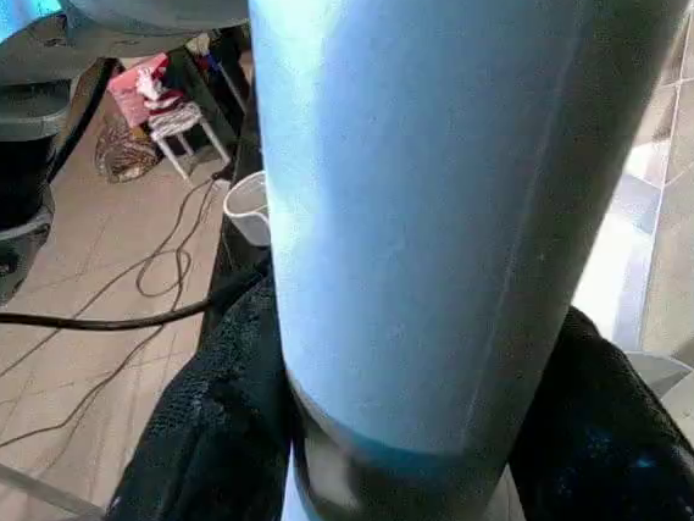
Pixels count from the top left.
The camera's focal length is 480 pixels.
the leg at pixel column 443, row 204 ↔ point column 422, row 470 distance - 41 millimetres.
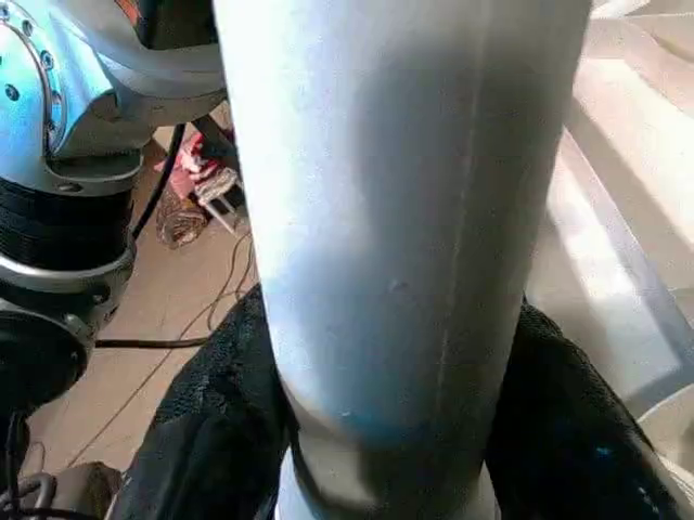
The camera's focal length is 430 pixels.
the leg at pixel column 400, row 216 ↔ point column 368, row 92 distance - 14 millimetres.
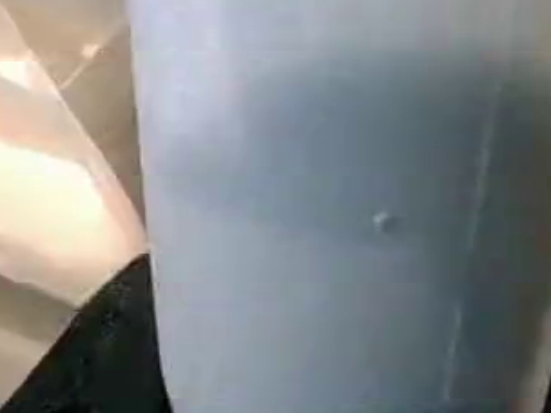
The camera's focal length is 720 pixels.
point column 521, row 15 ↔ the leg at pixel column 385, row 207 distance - 16 millimetres.
